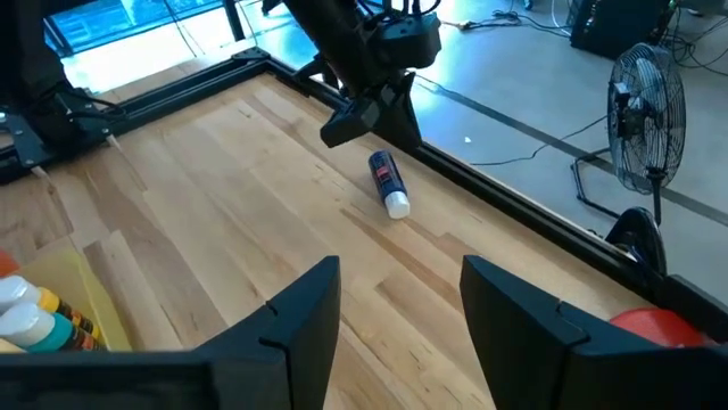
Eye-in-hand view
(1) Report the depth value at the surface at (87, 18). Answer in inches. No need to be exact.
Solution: From where the picture was taken, the surface at (87, 18) is about 119in away.
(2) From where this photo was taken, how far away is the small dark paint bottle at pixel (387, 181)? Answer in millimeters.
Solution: In camera coordinates, the small dark paint bottle at pixel (387, 181) has a depth of 451mm.
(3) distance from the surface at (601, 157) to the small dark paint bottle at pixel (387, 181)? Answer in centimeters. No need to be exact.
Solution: The straight-line distance between the surface at (601, 157) and the small dark paint bottle at pixel (387, 181) is 171cm.
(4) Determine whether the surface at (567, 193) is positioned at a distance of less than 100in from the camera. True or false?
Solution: true
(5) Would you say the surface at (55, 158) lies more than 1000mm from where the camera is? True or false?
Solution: false
